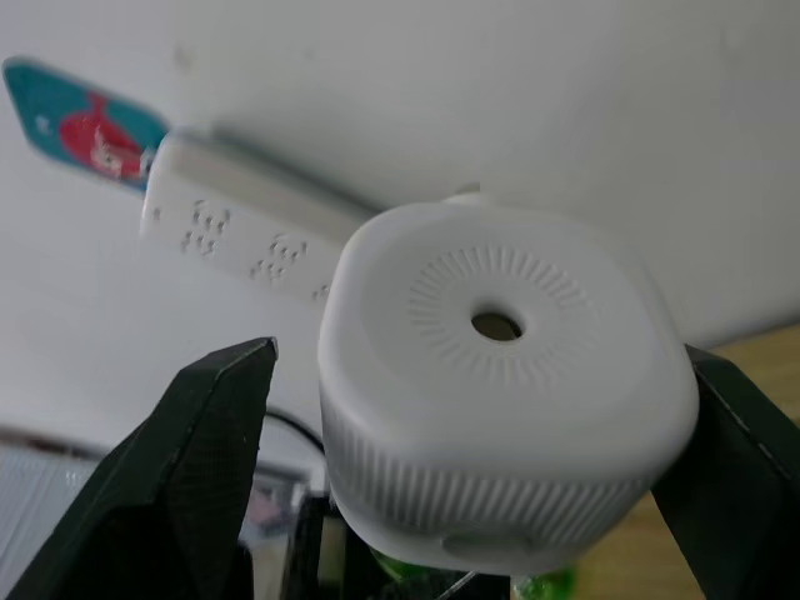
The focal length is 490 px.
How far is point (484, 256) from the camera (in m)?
0.085
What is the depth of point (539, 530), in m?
0.071
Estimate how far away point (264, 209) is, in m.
0.251
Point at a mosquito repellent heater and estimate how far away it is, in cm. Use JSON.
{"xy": [506, 380], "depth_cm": 6.8}
